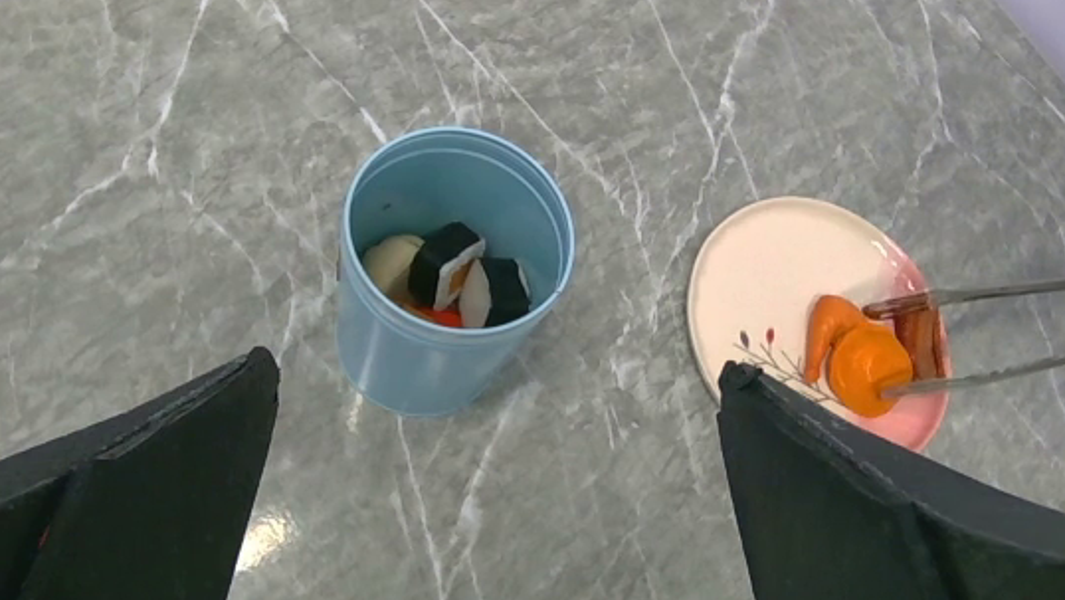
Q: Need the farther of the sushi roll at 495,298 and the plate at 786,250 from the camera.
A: plate
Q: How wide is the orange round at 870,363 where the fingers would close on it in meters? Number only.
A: 0.055
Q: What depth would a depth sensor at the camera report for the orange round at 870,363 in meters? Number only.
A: 0.517
